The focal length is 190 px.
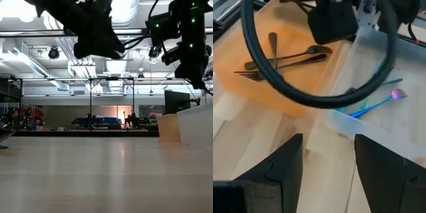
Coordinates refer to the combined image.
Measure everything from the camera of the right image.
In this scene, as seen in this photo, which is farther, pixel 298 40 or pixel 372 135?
pixel 298 40

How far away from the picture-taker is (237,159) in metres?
0.286

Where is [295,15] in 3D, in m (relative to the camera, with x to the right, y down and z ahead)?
(-0.058, -0.220, 0.463)

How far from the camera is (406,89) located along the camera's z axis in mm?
432

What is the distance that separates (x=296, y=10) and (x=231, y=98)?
0.262 m

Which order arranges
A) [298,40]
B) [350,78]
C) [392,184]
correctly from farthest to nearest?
[298,40]
[350,78]
[392,184]

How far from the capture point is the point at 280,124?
333 millimetres

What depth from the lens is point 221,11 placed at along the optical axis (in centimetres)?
186.0

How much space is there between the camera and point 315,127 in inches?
13.48

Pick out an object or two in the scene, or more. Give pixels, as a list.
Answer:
- black cable [299, 94]

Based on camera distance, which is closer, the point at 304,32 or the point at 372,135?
the point at 372,135

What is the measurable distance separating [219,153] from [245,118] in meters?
0.069

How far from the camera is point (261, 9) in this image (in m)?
0.427

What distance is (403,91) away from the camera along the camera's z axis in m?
0.424

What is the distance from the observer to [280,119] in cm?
33.9

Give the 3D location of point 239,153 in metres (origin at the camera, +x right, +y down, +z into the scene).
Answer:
(-0.124, 0.073, 0.292)

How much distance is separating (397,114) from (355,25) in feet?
0.758

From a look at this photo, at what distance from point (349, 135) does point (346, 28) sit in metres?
0.189
